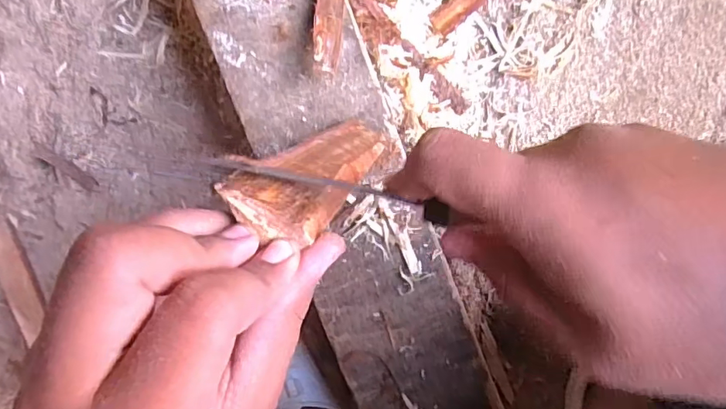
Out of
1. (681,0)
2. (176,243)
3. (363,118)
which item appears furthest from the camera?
(681,0)

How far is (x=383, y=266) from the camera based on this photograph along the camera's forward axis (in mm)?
425

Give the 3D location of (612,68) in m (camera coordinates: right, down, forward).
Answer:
(0.250, -0.136, 0.490)

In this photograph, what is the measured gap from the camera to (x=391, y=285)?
42.5cm

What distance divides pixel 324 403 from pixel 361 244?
20.7 cm

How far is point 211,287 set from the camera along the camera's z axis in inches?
5.82

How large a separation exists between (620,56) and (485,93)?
13.7 centimetres

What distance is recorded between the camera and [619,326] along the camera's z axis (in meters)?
0.132

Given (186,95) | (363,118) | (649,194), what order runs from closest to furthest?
(649,194) → (363,118) → (186,95)

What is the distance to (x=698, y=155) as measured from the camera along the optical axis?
138 mm

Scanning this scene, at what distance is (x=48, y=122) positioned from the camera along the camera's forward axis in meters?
0.654

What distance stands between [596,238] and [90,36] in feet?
2.098

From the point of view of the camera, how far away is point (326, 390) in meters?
0.554

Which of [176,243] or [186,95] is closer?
[176,243]

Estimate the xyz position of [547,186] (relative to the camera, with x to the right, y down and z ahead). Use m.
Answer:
(0.054, -0.005, 0.144)

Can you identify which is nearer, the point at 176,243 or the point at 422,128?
the point at 176,243

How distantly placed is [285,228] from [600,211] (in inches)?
4.19

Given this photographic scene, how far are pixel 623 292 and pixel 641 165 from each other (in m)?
0.037

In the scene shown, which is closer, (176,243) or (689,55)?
(176,243)

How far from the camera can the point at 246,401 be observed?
0.588ft

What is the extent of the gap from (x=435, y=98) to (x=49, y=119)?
47.6 centimetres

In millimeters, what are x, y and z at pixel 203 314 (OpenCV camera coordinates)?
(-43, 30, 143)

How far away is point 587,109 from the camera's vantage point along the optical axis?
497 mm
